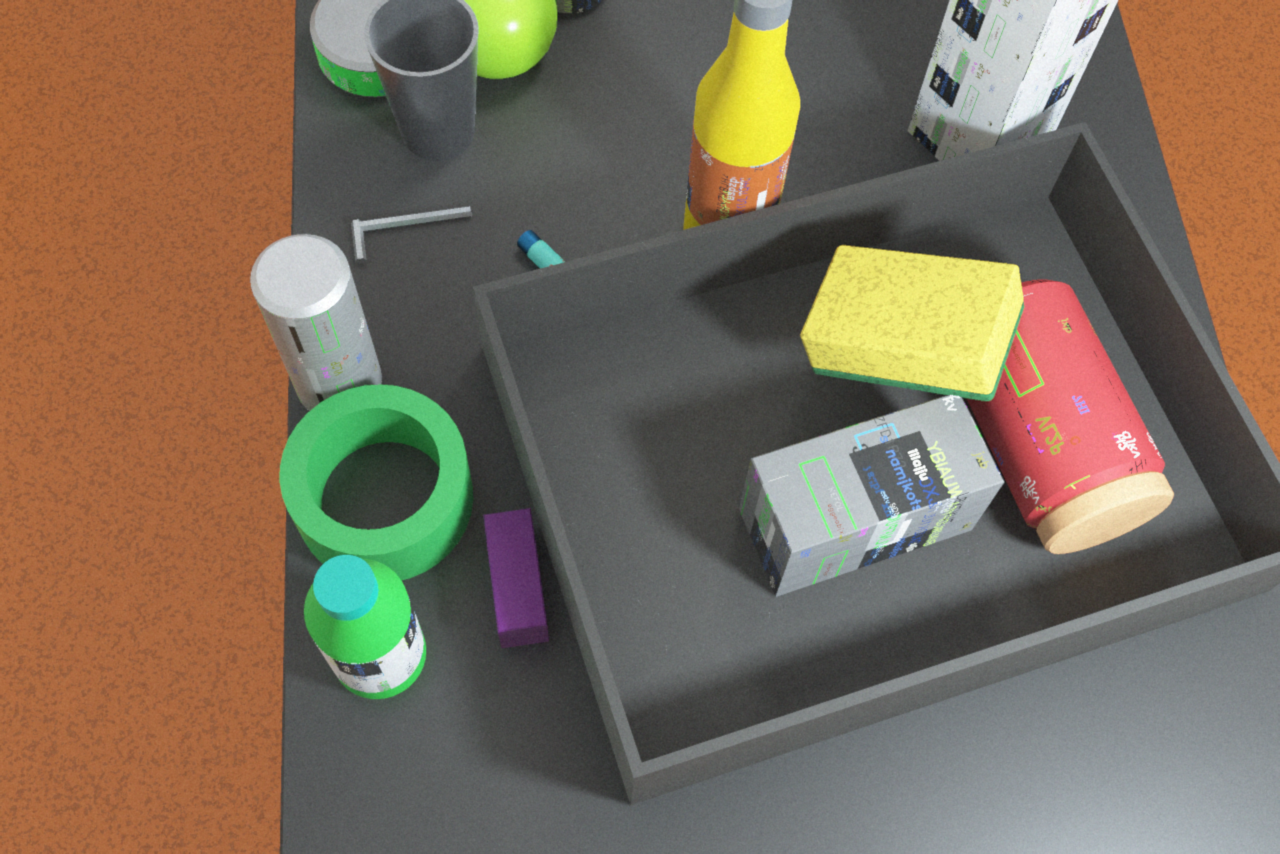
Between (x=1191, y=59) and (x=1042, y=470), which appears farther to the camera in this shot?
(x=1191, y=59)

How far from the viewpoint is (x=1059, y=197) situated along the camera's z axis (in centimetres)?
93.4

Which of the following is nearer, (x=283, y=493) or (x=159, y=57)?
(x=283, y=493)

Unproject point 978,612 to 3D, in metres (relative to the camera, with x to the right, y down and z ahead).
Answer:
(0.198, 0.109, 0.823)

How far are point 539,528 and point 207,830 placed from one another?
3.163 feet

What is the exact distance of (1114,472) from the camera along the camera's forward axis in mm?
774

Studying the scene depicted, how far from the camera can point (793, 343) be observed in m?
0.896

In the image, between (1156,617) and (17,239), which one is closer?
(1156,617)

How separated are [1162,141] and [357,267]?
1513 mm

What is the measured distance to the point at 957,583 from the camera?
0.830 metres

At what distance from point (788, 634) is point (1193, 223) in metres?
1.429

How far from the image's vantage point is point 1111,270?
89.6 cm

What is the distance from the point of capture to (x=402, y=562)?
800mm

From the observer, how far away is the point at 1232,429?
32.06 inches

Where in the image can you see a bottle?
(743, 119)

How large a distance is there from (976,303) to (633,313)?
8.95 inches

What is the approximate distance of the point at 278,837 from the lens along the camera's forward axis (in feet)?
5.259

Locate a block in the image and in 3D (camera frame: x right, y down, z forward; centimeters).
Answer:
(515, 578), at (-7.0, 8.6, 79.3)

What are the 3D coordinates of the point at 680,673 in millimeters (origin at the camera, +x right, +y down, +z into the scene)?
(23, 141, 803)
